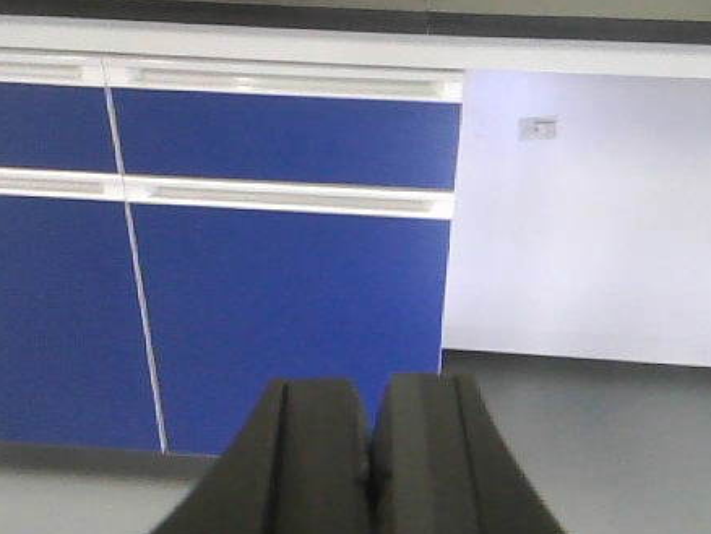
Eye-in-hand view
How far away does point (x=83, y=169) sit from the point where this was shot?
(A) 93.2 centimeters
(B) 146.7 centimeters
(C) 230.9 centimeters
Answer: A
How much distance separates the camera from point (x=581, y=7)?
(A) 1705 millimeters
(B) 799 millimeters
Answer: B
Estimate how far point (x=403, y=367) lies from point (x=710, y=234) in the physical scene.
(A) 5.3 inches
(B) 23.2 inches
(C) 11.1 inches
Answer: B
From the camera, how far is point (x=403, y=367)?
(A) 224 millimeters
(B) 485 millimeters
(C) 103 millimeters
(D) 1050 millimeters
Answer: D
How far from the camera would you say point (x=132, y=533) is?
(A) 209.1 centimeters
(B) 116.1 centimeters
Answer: B
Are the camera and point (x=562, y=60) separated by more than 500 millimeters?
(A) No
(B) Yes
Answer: B
